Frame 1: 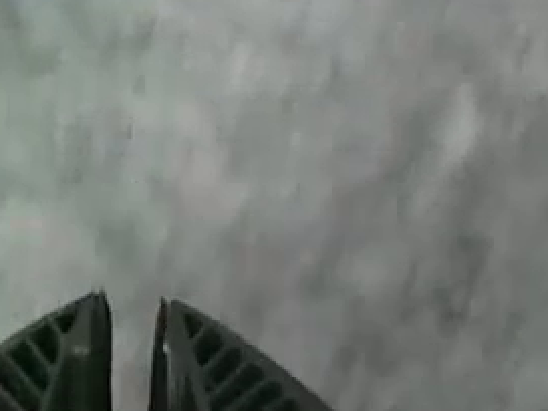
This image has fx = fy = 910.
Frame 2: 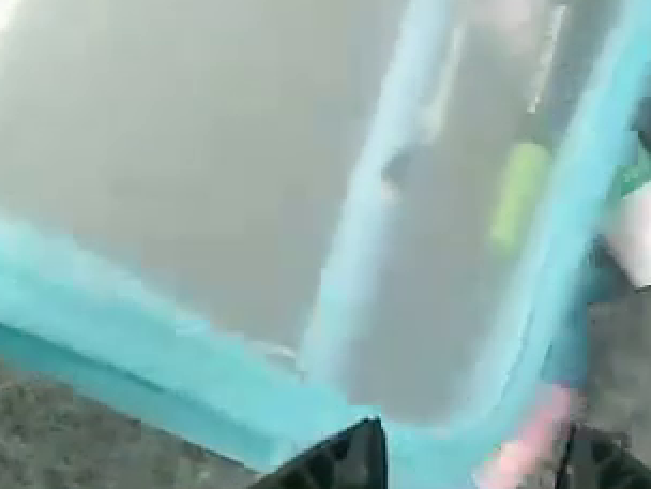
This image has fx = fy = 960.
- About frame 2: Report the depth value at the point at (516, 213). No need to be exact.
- I'd estimate 22 cm.
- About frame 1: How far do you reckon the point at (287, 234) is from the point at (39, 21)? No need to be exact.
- About 6 cm.
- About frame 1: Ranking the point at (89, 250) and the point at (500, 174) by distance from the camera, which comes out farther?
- I think the point at (500, 174).
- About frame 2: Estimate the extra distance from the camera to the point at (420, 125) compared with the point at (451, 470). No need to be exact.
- The gap is 3 cm.
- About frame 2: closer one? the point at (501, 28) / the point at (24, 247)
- That's the point at (24, 247).
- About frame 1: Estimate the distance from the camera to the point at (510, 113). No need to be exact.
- It's about 17 cm away.
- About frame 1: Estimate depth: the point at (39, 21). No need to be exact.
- Roughly 15 cm from the viewpoint.
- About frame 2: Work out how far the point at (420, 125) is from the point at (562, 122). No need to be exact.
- The distance is about 3 cm.
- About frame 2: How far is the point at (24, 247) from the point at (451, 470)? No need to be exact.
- Just about 9 cm.
